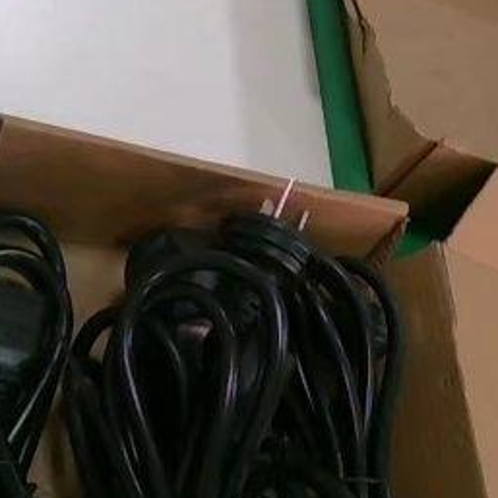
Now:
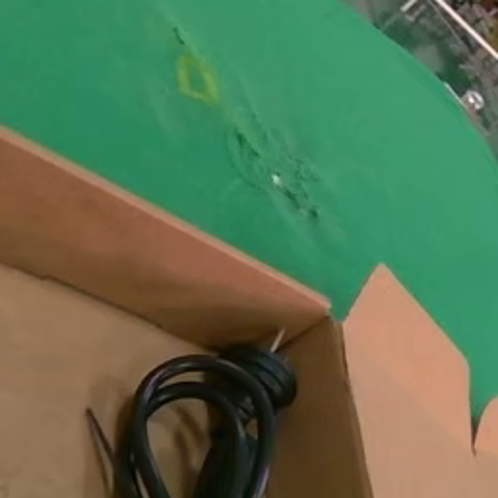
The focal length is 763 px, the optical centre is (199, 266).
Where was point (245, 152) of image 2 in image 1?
out of view
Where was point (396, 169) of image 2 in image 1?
out of view
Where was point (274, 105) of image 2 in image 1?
out of view
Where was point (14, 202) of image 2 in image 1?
out of view
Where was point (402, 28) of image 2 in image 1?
out of view
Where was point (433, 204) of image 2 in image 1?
out of view
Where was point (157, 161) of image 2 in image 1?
out of view
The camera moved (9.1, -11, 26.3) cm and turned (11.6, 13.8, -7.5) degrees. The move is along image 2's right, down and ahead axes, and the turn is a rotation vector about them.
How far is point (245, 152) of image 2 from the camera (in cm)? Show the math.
In image 1: out of view, so can't triangulate
Depth by eye ≈ 47.6 cm
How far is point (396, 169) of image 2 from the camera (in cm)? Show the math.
In image 1: out of view, so can't triangulate
Depth by eye ≈ 62.2 cm
